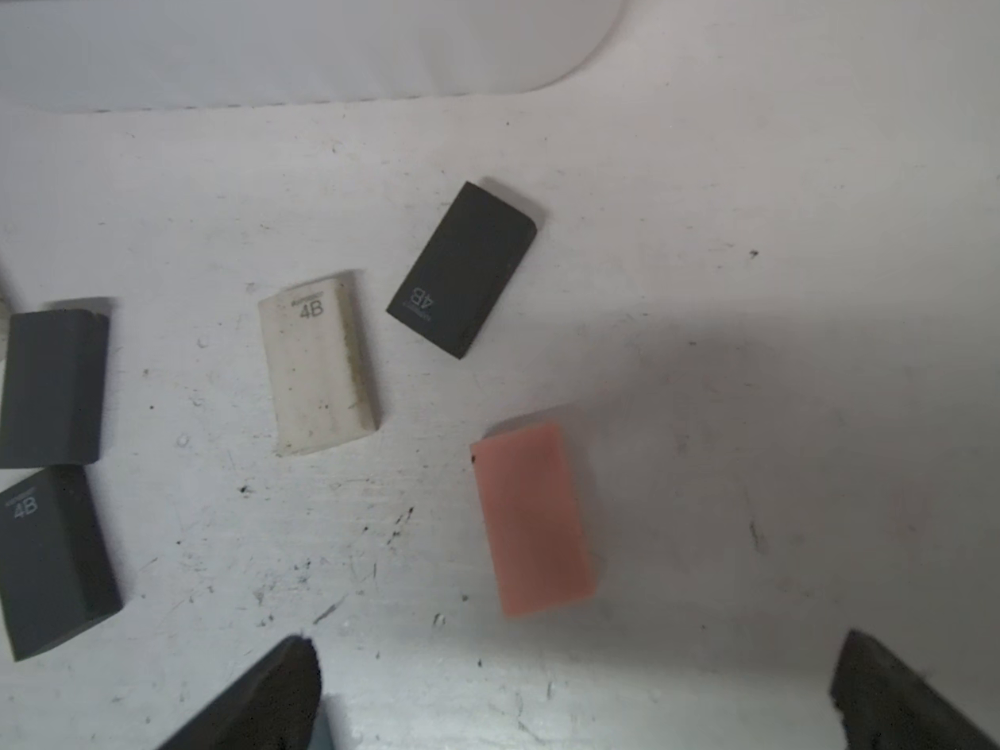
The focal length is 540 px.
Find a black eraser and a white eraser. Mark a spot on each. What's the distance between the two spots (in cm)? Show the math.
Black eraser: at (457, 279), depth ≈ 15.8 cm
White eraser: at (319, 392), depth ≈ 15.5 cm
Offset in the image plane ≈ 5.0 cm
Depth offset = 15.8 - 15.5 = 0.3 cm
Straight-line distance = √(offset in the image plane² + depth offset²) = √(5.0² + 0.3²) = 5.0 cm
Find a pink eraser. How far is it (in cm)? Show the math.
Pixel: (542, 564)
Opposite edges: (486, 529), (577, 509)
Span in the image = √((577 - 486)² + (529 - 509)²) = 93 px
Real span ≈ 2.5 cm
Distance = focal length · real span / span in the image = 540 · 2.5 / 93 = 14.5 cm
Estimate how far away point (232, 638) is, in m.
0.155
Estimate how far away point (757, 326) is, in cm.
15.7
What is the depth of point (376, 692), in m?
0.149
